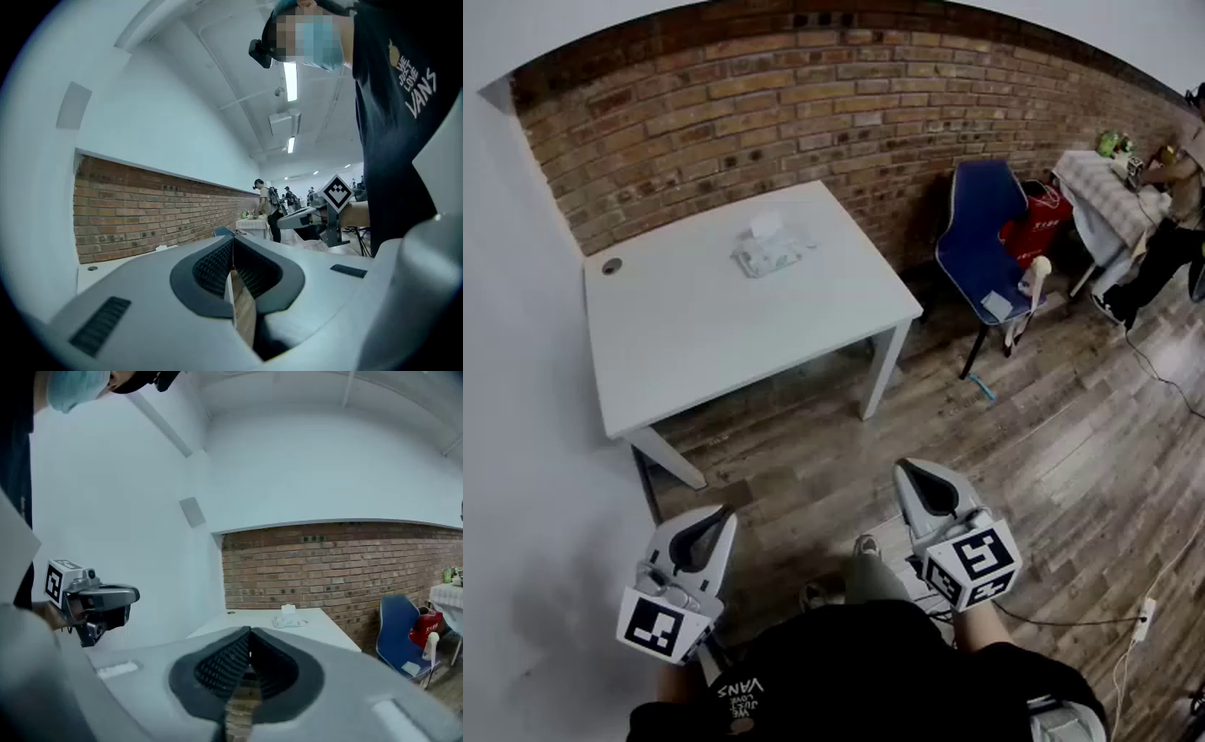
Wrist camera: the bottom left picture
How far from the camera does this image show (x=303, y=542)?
0.930 metres

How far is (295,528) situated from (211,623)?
97.9cm

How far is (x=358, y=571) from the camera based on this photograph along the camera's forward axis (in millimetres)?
735

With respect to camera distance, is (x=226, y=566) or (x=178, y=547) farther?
(x=226, y=566)

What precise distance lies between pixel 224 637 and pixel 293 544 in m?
1.023

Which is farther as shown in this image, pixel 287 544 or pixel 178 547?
pixel 287 544

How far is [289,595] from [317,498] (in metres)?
0.791

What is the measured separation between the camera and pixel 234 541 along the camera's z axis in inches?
45.00

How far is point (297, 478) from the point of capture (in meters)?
0.846

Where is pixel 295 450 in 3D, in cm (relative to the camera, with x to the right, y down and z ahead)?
(52.8, -94.8, 86.8)

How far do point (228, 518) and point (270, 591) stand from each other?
68.4 centimetres

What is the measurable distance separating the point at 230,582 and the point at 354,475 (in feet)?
4.683

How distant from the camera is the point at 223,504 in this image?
103.8cm

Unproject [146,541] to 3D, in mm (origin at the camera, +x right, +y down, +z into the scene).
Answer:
(-452, -81, 634)

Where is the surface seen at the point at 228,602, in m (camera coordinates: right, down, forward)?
(-0.028, 0.408, 1.103)

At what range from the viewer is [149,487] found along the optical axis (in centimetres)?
66.0

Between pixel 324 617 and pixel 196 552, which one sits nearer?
pixel 324 617

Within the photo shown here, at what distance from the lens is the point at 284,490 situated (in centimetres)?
87.8

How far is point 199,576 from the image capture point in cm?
94.2

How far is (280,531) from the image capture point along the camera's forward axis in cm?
100.9

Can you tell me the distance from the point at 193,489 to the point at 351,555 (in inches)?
55.21
